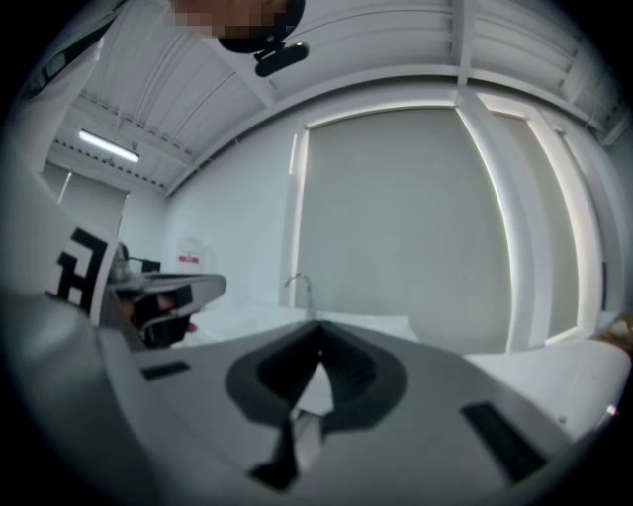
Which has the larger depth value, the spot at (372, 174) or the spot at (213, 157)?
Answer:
The spot at (213, 157), by depth.
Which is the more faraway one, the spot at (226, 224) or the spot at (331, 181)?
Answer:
The spot at (226, 224) is the farther one.
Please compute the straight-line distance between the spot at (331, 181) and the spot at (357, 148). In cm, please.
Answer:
Straight line: 36.5 cm.
